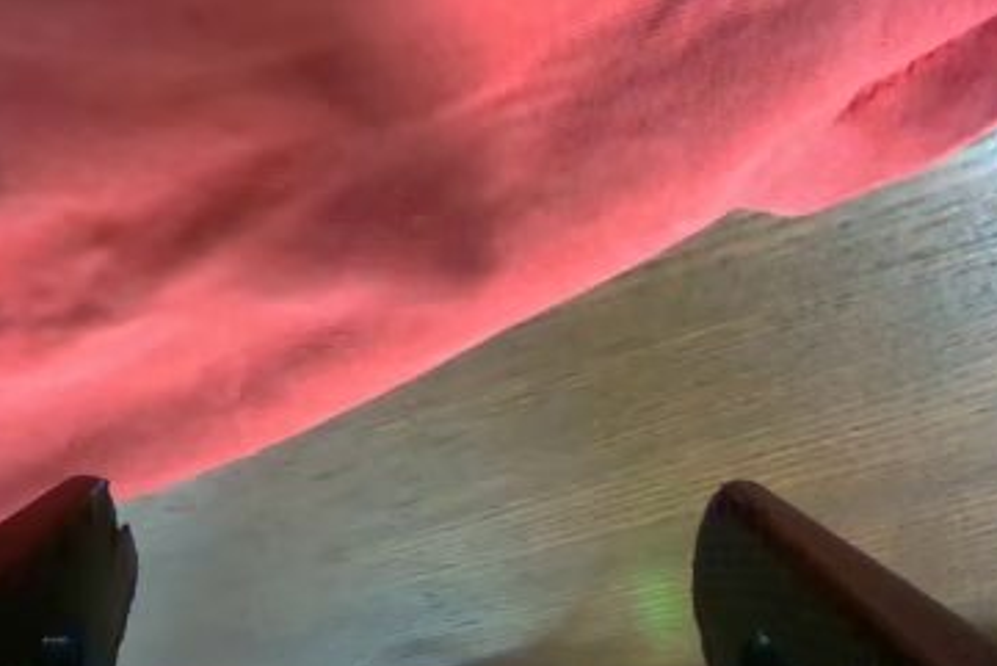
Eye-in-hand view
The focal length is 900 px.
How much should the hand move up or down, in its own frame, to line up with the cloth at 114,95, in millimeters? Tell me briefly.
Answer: The gripper should go 37 mm up.
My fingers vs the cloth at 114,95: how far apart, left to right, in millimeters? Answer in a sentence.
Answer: The left/right gap between the gripper fingers and the cloth at 114,95 measures 47 mm left.
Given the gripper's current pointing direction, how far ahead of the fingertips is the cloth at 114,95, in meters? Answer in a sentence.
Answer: The remaining forward travel before the fingers are even with the cloth at 114,95 is 0.069 m.
